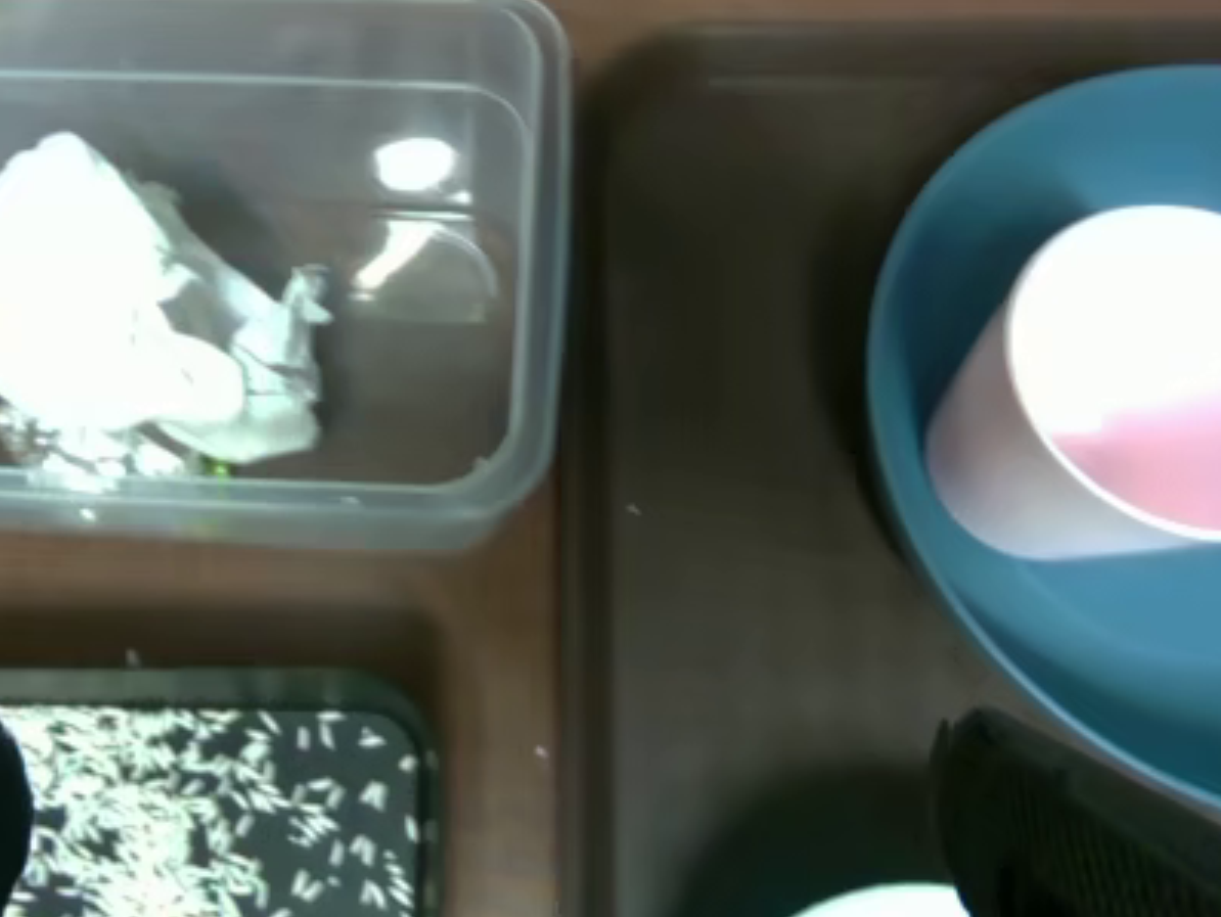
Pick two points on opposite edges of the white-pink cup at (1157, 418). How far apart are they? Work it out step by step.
True size: about 7.7 cm
Edges: (1139, 206), (1169, 548)
Size in the image = sqrt((1169 - 1139)^2 + (548 - 206)^2) = 343 px
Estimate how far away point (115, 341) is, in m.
0.25
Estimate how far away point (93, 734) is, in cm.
28.3
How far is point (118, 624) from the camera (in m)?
0.30
